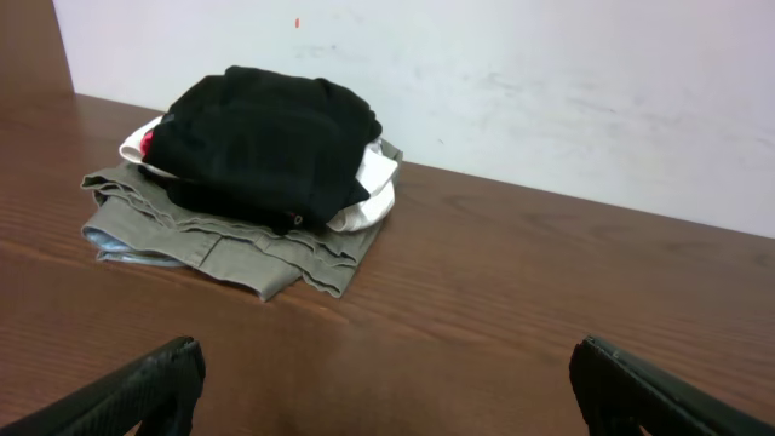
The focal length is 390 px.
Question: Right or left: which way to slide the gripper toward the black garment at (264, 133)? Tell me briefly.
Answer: Pretty sure it's left.

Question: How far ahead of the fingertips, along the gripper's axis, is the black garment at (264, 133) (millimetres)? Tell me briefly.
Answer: 276 mm in the pointing direction.

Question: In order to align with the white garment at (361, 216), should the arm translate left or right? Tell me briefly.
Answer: Left!

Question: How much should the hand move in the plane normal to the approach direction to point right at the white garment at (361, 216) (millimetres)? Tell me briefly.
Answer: Go 29 mm to the left and 91 mm down.

